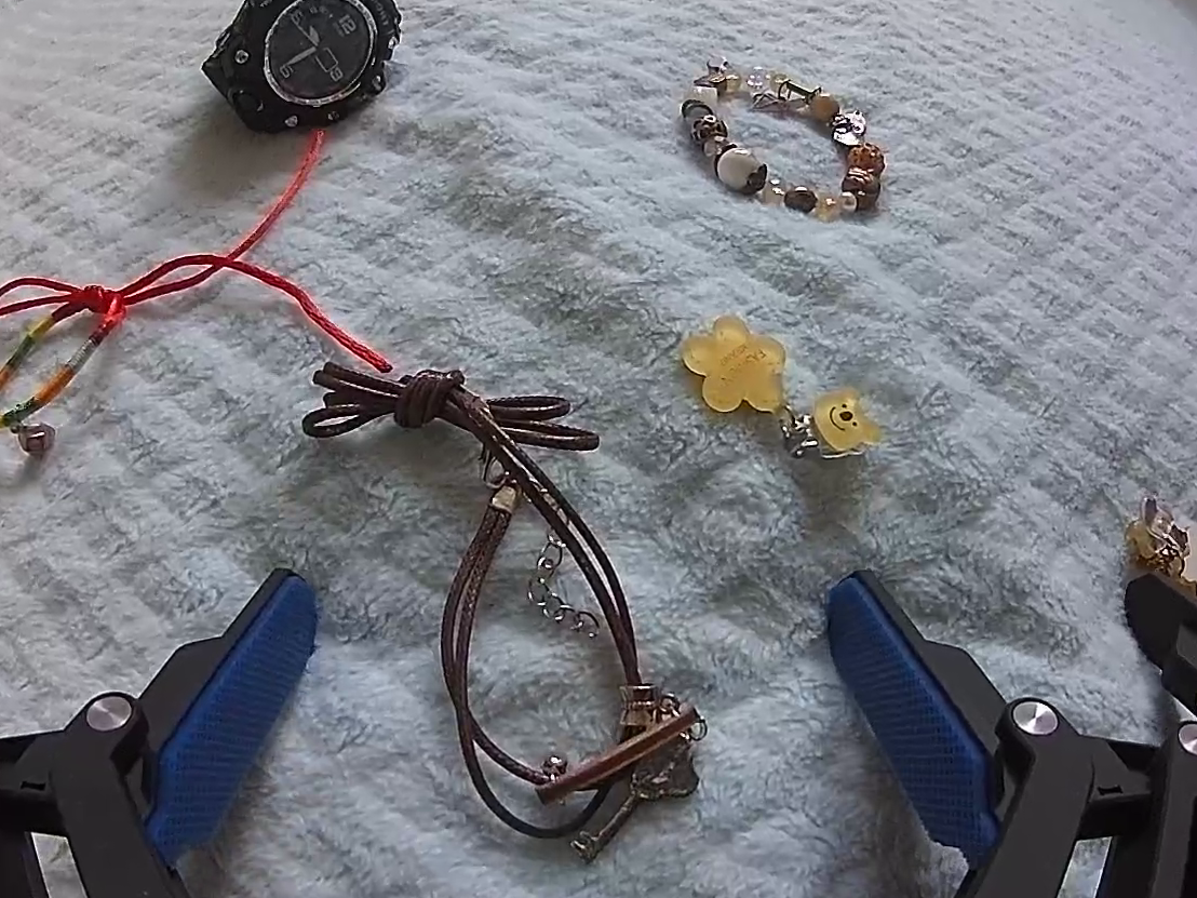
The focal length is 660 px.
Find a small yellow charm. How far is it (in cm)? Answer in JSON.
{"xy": [743, 365], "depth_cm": 12.3}
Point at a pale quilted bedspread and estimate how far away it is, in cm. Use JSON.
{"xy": [1049, 317], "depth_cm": 14.0}
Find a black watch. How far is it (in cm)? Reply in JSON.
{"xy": [311, 38], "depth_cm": 17.3}
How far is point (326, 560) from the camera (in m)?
0.106
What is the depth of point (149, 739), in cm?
6.2
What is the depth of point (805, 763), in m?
0.086
